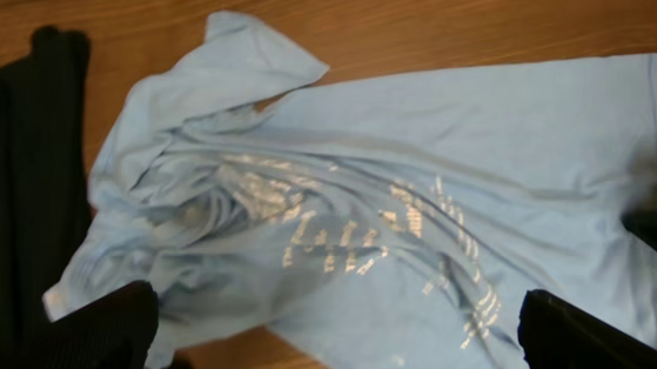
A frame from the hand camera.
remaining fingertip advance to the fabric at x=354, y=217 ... 24.0 centimeters
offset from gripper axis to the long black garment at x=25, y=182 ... 28.1 centimeters left, 8.8 centimeters down
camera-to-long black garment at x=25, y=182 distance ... 33.7 centimeters
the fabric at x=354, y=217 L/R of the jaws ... right
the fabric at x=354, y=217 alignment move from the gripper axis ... 1.3 centimeters right, 13.3 centimeters down
